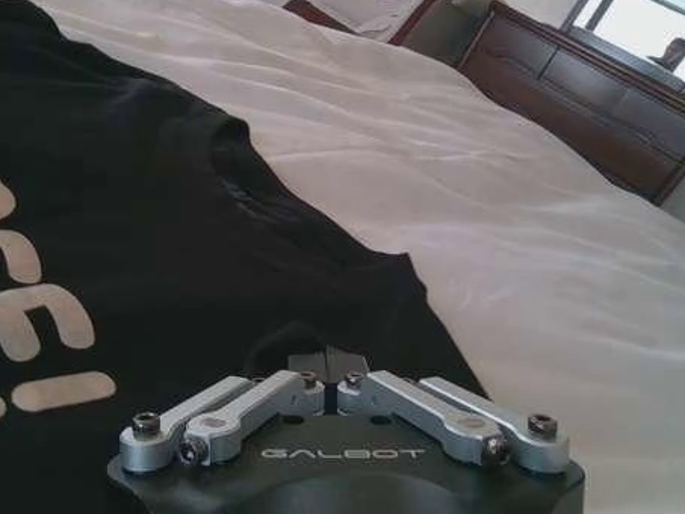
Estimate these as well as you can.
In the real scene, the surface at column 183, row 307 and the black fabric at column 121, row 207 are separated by 71 millimetres, point to point.
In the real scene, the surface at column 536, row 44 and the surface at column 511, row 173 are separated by 2268 millimetres, point to point.
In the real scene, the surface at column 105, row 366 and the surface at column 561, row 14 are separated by 3413 millimetres, point to point.
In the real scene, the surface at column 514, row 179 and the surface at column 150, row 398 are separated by 643 millimetres, point to point.
